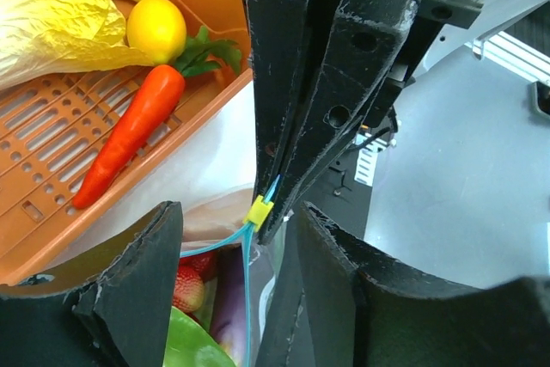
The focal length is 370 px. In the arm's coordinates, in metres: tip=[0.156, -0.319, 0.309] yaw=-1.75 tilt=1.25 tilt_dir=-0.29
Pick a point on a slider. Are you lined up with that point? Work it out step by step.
Slider: pixel (259, 210)
Spot straight below the gripper: (159, 270)
Error right in the picture ~ 0.014 m
Error up in the picture ~ 0.003 m
Picture right, in the arm's axes = (cos(yaw), sin(yaw)) = (cos(-1.75), sin(-1.75)) = (-0.178, -0.984)
Picture up, in the arm's axes = (-sin(yaw), cos(yaw)) = (0.984, -0.178)
Move = error right * picture right + error up * picture up = 0.014 * (-0.178, -0.984) + 0.003 * (0.984, -0.178) = (0.000, -0.014) m
New position = tip + move = (0.156, -0.319) + (0.000, -0.014) = (0.156, -0.333) m
Distance to move = sqrt(0.000**2 + (-0.014)**2) = 0.014 m
Lined up (within 0.02 m)? 0.014 < 0.02, so yes
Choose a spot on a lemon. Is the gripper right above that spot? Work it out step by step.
Lemon: pixel (156, 27)
Spot straight below the gripper: (159, 270)
Error right in the picture ~ -0.031 m
Error up in the picture ~ 0.248 m
Picture right, in the arm's axes = (cos(yaw), sin(yaw)) = (cos(-1.75), sin(-1.75)) = (-0.178, -0.984)
Picture up, in the arm's axes = (-sin(yaw), cos(yaw)) = (0.984, -0.178)
Move = error right * picture right + error up * picture up = -0.031 * (-0.178, -0.984) + 0.248 * (0.984, -0.178) = (0.250, -0.014) m
New position = tip + move = (0.156, -0.319) + (0.250, -0.014) = (0.406, -0.333) m
Distance to move = sqrt(0.250**2 + (-0.014)**2) = 0.250 m
Lined up (within 0.02 m)? 0.250 >= 0.02, so no
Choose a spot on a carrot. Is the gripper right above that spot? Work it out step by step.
Carrot: pixel (130, 130)
Spot straight below the gripper: (159, 270)
Error right in the picture ~ -0.046 m
Error up in the picture ~ 0.133 m
Picture right, in the arm's axes = (cos(yaw), sin(yaw)) = (cos(-1.75), sin(-1.75)) = (-0.178, -0.984)
Picture up, in the arm's axes = (-sin(yaw), cos(yaw)) = (0.984, -0.178)
Move = error right * picture right + error up * picture up = -0.046 * (-0.178, -0.984) + 0.133 * (0.984, -0.178) = (0.139, 0.022) m
New position = tip + move = (0.156, -0.319) + (0.139, 0.022) = (0.295, -0.297) m
Distance to move = sqrt(0.139**2 + 0.022**2) = 0.141 m
Lined up (within 0.02 m)? 0.141 >= 0.02, so no
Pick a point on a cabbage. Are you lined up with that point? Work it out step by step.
Cabbage: pixel (19, 32)
Spot straight below the gripper: (159, 270)
Error right in the picture ~ -0.154 m
Error up in the picture ~ 0.198 m
Picture right, in the arm's axes = (cos(yaw), sin(yaw)) = (cos(-1.75), sin(-1.75)) = (-0.178, -0.984)
Picture up, in the arm's axes = (-sin(yaw), cos(yaw)) = (0.984, -0.178)
Move = error right * picture right + error up * picture up = -0.154 * (-0.178, -0.984) + 0.198 * (0.984, -0.178) = (0.222, 0.116) m
New position = tip + move = (0.156, -0.319) + (0.222, 0.116) = (0.378, -0.203) m
Distance to move = sqrt(0.222**2 + 0.116**2) = 0.250 m
Lined up (within 0.02 m)? 0.250 >= 0.02, so no
